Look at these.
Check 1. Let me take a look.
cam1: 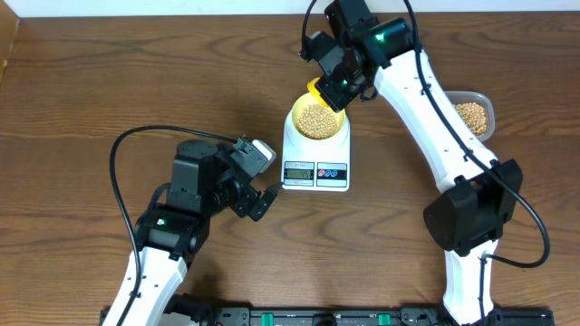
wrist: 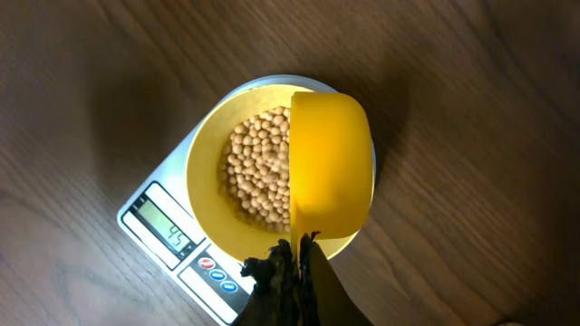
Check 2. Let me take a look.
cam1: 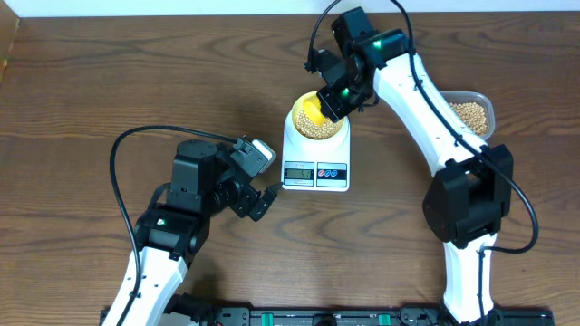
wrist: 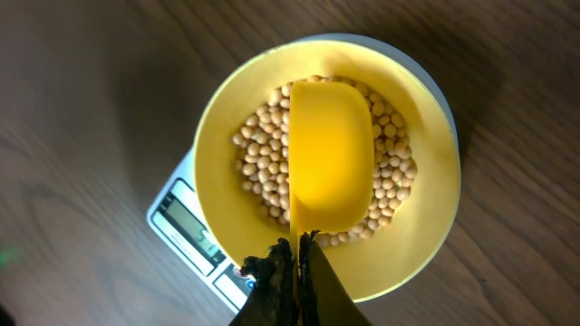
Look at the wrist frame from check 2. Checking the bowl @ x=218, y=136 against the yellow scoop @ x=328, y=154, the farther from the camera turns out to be the bowl.
